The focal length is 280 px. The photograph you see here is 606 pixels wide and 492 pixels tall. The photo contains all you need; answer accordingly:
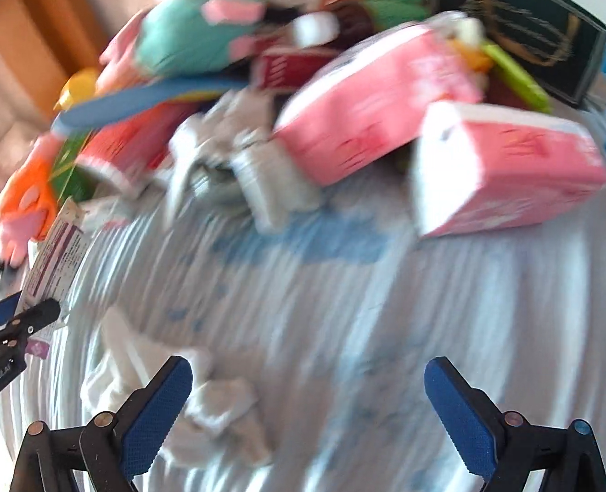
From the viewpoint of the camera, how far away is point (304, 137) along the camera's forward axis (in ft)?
0.536

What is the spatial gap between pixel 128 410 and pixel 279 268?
0.128 meters

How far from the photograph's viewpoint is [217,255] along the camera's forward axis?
190mm

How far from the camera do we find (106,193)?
0.243 m

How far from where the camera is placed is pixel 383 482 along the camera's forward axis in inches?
4.35

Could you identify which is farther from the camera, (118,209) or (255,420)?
(118,209)

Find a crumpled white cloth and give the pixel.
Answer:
(204, 404)

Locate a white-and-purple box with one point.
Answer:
[57,252]

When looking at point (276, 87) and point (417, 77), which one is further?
point (276, 87)

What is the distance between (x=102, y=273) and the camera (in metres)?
0.198

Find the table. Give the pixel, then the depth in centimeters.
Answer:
(406, 330), 15.1 centimeters

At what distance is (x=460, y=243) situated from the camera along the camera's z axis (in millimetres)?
172

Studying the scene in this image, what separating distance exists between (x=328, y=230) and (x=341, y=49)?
0.488 ft

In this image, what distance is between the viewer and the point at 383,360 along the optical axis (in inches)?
5.70

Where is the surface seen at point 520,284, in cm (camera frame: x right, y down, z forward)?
(14.9, 2.2, 15.0)

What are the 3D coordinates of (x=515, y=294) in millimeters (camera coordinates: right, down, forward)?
(142, 28, 148)

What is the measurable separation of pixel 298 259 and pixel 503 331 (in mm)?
141

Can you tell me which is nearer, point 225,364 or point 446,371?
point 446,371

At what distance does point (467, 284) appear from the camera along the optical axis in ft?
0.518

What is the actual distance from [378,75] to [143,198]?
21.3cm
